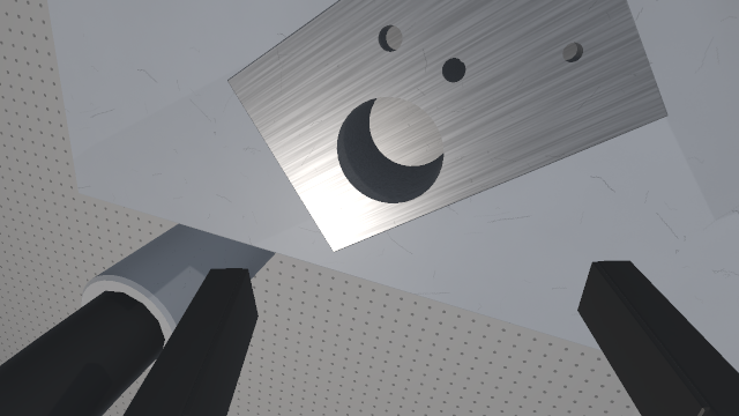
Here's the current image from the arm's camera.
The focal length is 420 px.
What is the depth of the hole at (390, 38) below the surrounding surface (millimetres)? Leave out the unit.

12

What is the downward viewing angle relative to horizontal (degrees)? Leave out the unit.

62

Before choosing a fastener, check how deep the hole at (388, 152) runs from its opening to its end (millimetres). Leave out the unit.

47

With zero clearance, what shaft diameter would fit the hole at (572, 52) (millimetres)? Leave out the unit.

6

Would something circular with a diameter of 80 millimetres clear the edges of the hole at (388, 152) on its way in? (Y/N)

N

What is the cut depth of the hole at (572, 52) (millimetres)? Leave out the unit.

10

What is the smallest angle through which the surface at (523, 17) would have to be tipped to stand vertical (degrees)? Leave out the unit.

90

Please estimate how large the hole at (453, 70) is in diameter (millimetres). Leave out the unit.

8

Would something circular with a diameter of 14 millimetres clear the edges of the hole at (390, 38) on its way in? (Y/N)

N

